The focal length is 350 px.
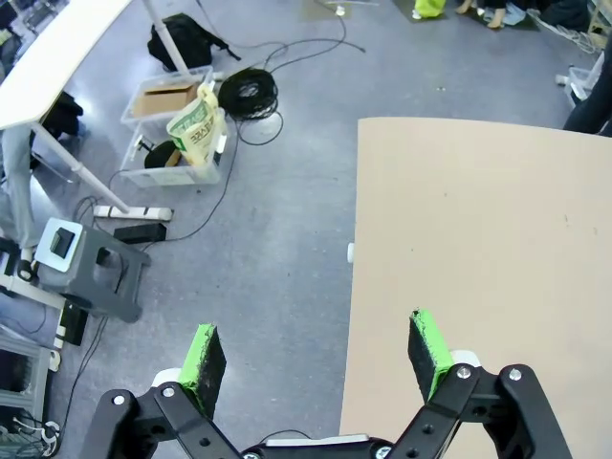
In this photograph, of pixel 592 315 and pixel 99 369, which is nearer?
pixel 592 315

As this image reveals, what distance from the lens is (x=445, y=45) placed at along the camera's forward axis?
1.80m

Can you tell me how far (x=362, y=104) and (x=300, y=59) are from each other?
1.844ft

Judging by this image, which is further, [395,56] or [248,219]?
[395,56]

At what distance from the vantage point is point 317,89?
70.51 inches

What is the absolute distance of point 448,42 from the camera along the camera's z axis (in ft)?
5.93

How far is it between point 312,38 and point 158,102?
1.05 m

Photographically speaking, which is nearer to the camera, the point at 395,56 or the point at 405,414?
the point at 405,414

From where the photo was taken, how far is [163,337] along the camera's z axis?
1405 millimetres

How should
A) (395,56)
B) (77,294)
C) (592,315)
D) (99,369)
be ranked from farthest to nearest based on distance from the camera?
(395,56) > (99,369) > (77,294) > (592,315)

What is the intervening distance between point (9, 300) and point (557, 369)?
109.58 inches

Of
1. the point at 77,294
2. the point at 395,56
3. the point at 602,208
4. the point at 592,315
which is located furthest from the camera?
the point at 395,56

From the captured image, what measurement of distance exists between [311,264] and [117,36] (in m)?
3.10

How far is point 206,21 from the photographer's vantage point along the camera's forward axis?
7.787ft

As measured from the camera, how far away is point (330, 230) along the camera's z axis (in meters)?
1.45

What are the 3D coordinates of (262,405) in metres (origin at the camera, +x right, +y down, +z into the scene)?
(-0.165, 0.663, 1.219)

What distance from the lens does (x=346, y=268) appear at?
4.507ft

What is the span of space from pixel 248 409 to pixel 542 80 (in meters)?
2.33

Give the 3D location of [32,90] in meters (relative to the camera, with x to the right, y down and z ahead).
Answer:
(-0.866, -0.455, 0.782)

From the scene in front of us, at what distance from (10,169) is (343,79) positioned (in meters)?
2.10

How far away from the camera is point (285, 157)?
164.4 centimetres

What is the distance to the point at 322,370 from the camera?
48.67 inches

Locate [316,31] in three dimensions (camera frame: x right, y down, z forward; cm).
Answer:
(7.2, -134.7, 203.3)
